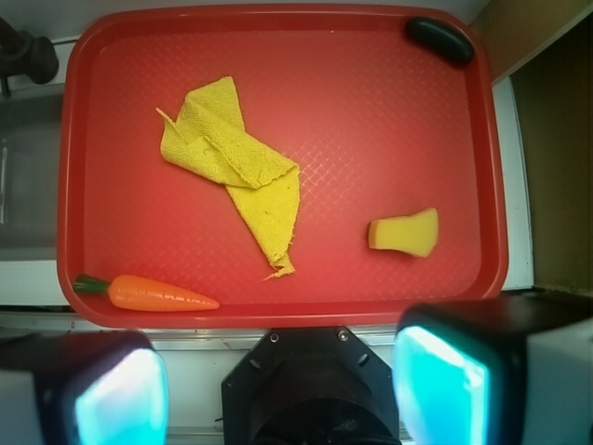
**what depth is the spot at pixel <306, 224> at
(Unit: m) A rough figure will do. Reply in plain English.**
In camera coordinates, the spot at pixel <306, 224> has a depth of 0.29 m.

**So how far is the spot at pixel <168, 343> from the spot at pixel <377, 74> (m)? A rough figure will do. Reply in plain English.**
The straight-line distance between the spot at pixel <168, 343> and the spot at pixel <377, 74> is 0.34 m.

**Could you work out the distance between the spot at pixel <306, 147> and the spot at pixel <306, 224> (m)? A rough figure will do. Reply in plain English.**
The Euclidean distance from the spot at pixel <306, 147> to the spot at pixel <306, 224> measures 0.08 m.

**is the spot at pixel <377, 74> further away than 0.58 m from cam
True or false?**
false

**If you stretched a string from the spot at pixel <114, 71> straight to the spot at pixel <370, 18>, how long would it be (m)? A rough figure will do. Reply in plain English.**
The distance separating the spot at pixel <114, 71> and the spot at pixel <370, 18> is roughly 0.27 m.

